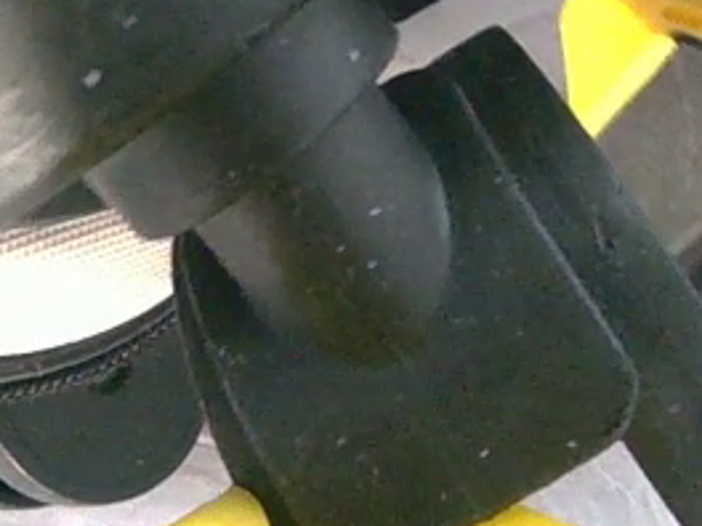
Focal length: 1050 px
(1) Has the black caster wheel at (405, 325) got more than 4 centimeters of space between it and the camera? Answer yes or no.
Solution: yes
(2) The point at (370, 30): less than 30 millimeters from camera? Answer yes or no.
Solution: no
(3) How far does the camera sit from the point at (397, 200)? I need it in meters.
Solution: about 0.077 meters
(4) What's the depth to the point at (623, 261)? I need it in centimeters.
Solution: about 9.5 centimeters
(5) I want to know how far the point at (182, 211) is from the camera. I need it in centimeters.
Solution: about 7.0 centimeters
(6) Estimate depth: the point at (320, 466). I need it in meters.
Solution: about 0.081 meters
